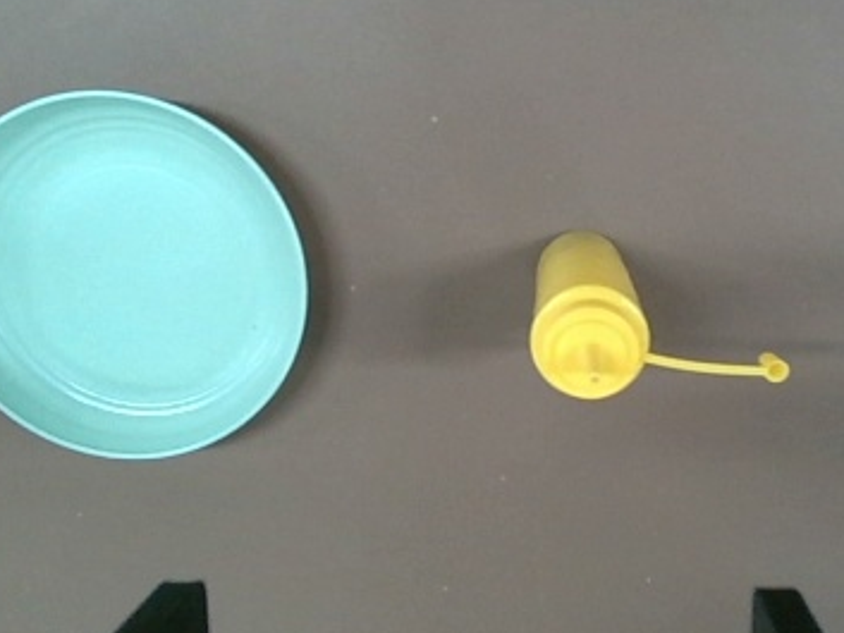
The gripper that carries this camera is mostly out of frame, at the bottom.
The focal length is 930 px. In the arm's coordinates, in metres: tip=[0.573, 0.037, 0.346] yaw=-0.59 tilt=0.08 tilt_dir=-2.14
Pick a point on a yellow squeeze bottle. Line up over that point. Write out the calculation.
Yellow squeeze bottle: pixel (594, 352)
Where the gripper would land: (521, 259)
Offset right in the image ≈ 0.031 m
Offset up in the image ≈ -0.010 m
Image right, in the arm's axes = (cos(yaw), sin(yaw)) = (cos(-0.59), sin(-0.59)) = (0.831, -0.556)
Image up, in the arm's axes = (-sin(yaw), cos(yaw)) = (0.556, 0.831)
Move = offset right × image right + offset up × image up = 0.031 × (0.831, -0.556) + (-0.010) × (0.556, 0.831) = (0.020, -0.026) m
New position = tip + move = (0.573, 0.037) + (0.020, -0.026) = (0.593, 0.011) m
Distance to move = √(0.020² + (-0.026)²) = 0.033 m
Lined up before moving (within 0.02 m)? 0.033 ≥ 0.02, so no
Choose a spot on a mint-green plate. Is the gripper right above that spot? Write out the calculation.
Mint-green plate: pixel (120, 278)
Where the gripper would land: (521, 259)
Offset right in the image ≈ -0.217 m
Offset up in the image ≈ -0.007 m
Image right, in the arm's axes = (cos(yaw), sin(yaw)) = (cos(-0.59), sin(-0.59)) = (0.831, -0.556)
Image up, in the arm's axes = (-sin(yaw), cos(yaw)) = (0.556, 0.831)
Move = offset right × image right + offset up × image up = -0.217 × (0.831, -0.556) + (-0.007) × (0.556, 0.831) = (-0.184, 0.115) m
New position = tip + move = (0.573, 0.037) + (-0.184, 0.115) = (0.389, 0.152) m
Distance to move = √((-0.184)² + 0.115²) = 0.217 m
Lined up (within 0.02 m)? 0.217 ≥ 0.02, so no
